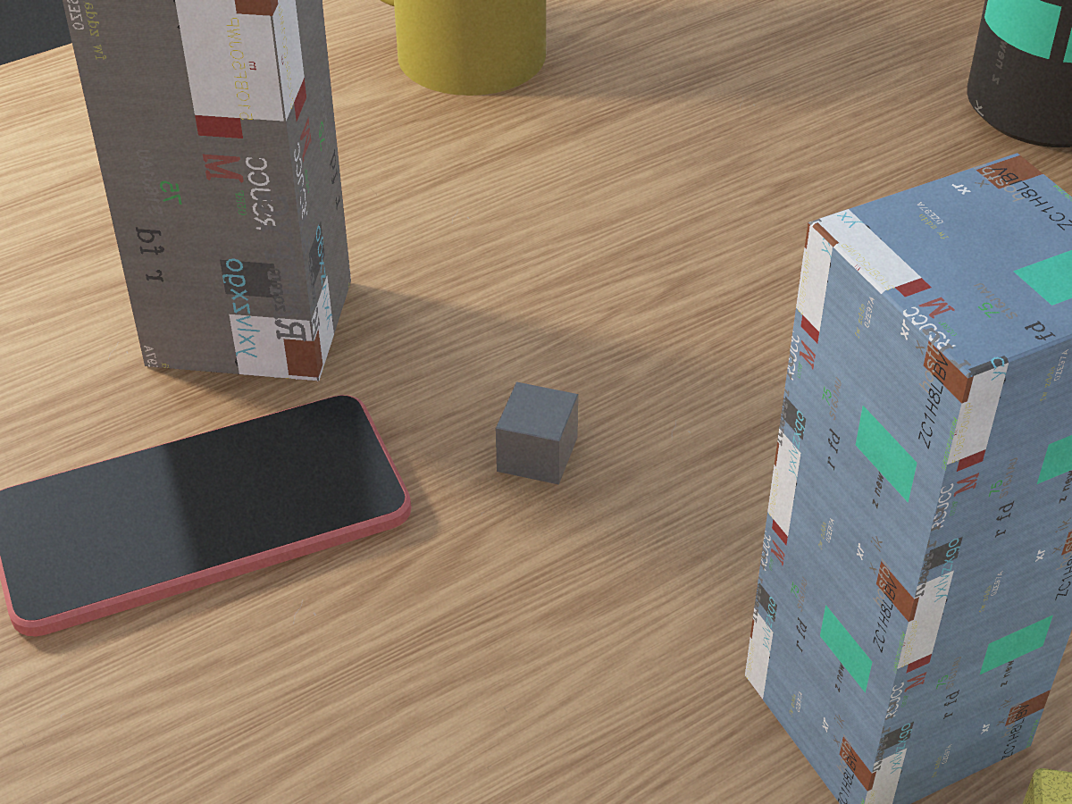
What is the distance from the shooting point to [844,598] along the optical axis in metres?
0.490

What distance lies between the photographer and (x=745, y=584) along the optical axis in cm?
60.8

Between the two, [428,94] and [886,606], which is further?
[428,94]

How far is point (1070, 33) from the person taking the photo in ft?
2.493

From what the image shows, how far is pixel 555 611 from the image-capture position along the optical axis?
59.9cm

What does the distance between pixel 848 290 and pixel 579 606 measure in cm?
20.8

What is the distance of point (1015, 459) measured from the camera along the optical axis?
1.413 ft

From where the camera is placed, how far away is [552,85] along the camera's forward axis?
0.850 m

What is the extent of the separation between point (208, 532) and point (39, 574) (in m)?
0.062

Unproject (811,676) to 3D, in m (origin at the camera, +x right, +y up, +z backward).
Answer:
(0.088, -0.088, -0.528)

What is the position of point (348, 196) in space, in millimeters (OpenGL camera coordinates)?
(-89, 98, -782)

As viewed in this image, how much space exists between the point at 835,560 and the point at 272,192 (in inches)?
10.36

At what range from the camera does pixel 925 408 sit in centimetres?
41.7

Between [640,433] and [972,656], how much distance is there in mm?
205

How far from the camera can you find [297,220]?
63.0 cm

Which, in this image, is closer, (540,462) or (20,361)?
(540,462)
